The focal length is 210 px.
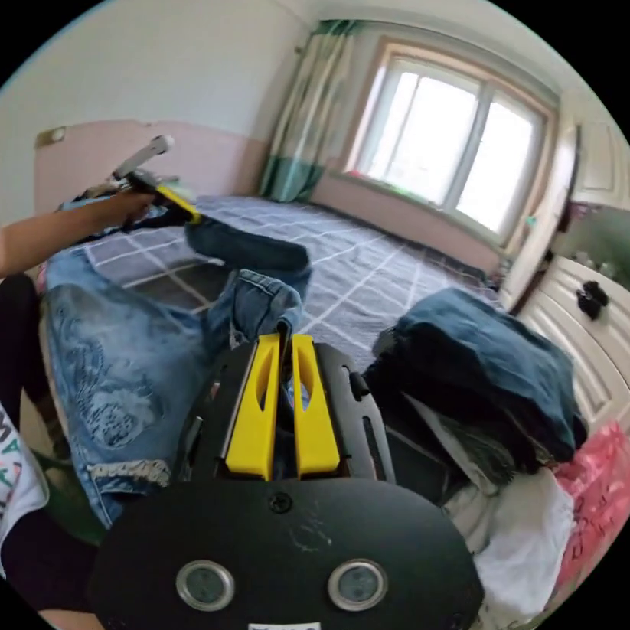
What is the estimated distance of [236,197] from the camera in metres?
1.656

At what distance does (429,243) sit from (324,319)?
5.523 ft

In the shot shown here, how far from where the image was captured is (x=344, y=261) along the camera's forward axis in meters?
0.921

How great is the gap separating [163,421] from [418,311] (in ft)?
1.243

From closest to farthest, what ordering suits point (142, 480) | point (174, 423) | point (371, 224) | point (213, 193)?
point (142, 480) → point (174, 423) → point (213, 193) → point (371, 224)

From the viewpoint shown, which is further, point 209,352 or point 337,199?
point 337,199

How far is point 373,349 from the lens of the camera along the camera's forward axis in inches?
13.99

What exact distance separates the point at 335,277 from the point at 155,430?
683 millimetres

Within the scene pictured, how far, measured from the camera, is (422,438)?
12.17 inches

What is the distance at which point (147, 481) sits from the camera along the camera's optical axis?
13.7cm

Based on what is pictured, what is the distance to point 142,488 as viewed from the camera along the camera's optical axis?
0.426 ft

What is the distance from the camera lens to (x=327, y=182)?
74.49 inches

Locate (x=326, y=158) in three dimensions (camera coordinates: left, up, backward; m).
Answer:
(-0.138, 1.496, -1.775)

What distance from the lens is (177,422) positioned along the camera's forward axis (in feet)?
0.701

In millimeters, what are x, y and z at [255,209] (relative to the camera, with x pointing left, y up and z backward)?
(391, 726, -1339)

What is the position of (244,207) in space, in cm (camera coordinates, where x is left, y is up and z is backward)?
(46.4, 74.1, -132.6)

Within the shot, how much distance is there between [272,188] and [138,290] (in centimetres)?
183.6

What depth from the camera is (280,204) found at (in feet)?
5.717

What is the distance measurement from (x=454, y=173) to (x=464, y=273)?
945 mm

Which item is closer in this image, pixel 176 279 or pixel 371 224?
pixel 176 279

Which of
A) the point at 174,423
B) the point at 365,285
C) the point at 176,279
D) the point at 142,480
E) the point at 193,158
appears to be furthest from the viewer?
the point at 193,158

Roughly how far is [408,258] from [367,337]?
112.3cm
